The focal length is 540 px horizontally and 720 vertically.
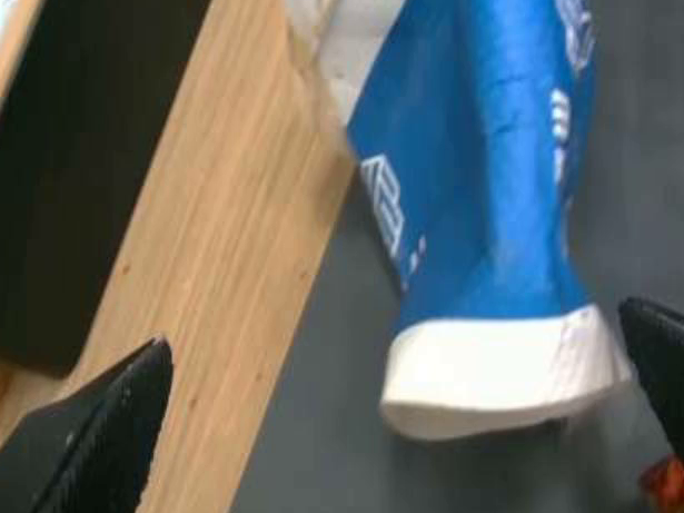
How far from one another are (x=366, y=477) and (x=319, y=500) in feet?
0.068

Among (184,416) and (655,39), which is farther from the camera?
(184,416)

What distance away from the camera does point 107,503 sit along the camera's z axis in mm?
89

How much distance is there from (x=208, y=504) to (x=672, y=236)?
0.191 metres

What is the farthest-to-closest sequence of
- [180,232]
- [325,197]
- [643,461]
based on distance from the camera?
[180,232], [325,197], [643,461]

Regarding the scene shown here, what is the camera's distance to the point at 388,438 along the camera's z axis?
193 millimetres

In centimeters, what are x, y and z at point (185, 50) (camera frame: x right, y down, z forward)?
(-8.9, -8.7, 31.1)

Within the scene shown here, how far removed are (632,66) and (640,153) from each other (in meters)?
0.024

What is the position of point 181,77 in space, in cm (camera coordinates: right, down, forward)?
(-9.2, -7.7, 31.4)

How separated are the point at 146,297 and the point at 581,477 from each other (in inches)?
8.70

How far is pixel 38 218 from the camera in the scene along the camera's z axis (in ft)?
0.909

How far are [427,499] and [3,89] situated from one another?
0.771 feet

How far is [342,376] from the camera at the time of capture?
21.1 centimetres

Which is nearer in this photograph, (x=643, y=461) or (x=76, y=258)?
(x=643, y=461)

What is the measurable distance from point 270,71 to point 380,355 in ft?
0.449

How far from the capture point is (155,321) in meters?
0.281

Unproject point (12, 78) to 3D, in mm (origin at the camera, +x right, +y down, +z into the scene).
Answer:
(-154, -62, 256)

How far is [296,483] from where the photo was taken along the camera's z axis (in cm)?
20.9

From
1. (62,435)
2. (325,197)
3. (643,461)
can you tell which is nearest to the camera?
(62,435)

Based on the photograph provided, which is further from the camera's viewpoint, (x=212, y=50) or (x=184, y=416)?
(x=212, y=50)

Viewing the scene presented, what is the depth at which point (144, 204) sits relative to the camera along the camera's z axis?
30.7cm

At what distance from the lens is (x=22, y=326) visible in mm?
284

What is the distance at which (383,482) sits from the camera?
189mm
